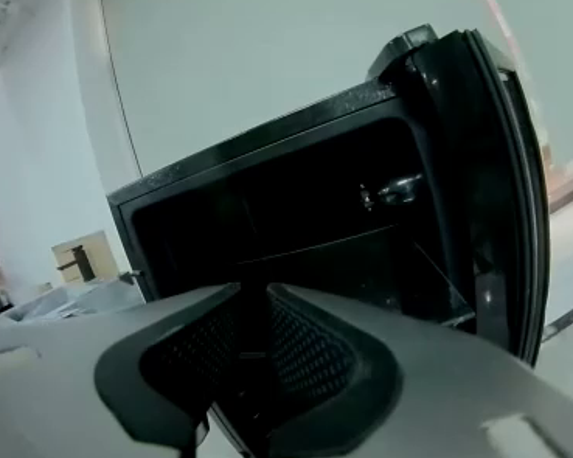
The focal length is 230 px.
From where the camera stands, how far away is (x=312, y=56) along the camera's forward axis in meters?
0.673

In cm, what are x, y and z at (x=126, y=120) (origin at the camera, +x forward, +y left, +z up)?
(89.1, 77.5, 49.7)

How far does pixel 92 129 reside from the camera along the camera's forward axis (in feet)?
2.449

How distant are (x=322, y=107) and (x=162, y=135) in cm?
96.0

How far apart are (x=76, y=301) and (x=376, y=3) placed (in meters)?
1.487

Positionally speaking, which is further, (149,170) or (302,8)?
(149,170)

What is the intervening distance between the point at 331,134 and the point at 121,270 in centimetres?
106.4

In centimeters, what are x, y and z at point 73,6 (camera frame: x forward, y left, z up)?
(55.0, 108.0, 107.0)

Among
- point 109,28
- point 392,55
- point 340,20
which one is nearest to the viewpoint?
point 392,55

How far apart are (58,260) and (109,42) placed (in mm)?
1243

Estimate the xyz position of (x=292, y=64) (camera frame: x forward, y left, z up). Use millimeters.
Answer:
(694, -35, 571)

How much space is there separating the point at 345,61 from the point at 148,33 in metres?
0.918

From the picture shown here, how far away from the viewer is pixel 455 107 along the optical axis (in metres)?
0.115

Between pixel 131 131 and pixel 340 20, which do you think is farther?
pixel 131 131

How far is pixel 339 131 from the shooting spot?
174 mm

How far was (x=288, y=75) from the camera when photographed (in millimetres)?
710

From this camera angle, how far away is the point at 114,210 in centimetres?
24.8

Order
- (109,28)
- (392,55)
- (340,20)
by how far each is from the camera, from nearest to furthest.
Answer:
(392,55) → (340,20) → (109,28)

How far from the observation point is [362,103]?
0.163 metres

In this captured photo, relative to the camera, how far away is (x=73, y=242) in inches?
35.72

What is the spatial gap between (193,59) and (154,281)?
0.913 metres

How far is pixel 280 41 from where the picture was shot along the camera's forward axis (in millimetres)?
670
